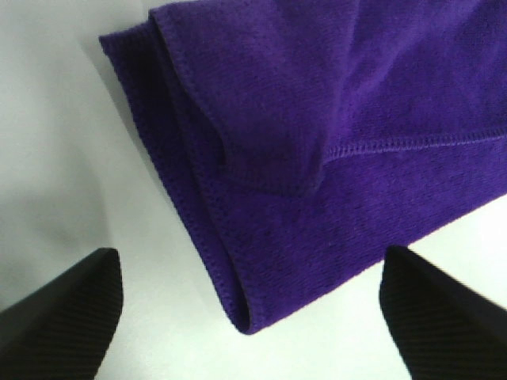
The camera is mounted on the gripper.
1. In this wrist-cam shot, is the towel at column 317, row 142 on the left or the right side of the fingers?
right
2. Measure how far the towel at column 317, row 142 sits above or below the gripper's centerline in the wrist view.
up: 3.1 centimeters
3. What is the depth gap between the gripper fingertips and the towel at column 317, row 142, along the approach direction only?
4.1 centimeters
